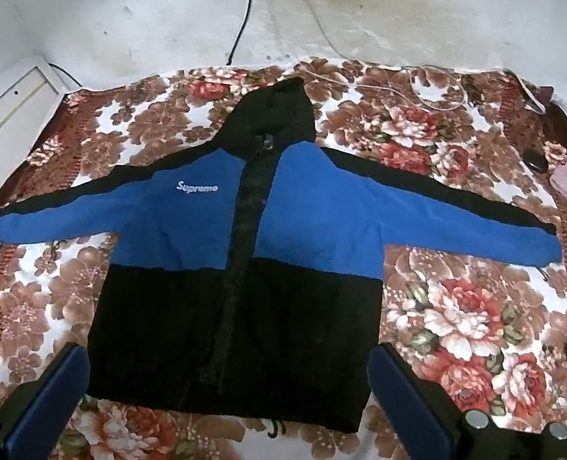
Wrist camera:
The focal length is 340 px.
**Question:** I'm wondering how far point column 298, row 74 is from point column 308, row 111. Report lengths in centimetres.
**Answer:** roughly 21.1 cm

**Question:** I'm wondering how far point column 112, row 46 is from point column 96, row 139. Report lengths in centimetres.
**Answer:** roughly 41.2 cm

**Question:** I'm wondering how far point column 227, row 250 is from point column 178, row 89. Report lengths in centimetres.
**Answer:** roughly 70.6 cm

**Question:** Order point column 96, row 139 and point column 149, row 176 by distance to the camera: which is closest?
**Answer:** point column 149, row 176

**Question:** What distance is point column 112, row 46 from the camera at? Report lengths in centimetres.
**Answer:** roughly 103.9 cm

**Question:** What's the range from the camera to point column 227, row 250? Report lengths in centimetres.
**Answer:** roughly 66.3 cm

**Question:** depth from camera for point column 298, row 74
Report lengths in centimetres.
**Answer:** roughly 105.9 cm

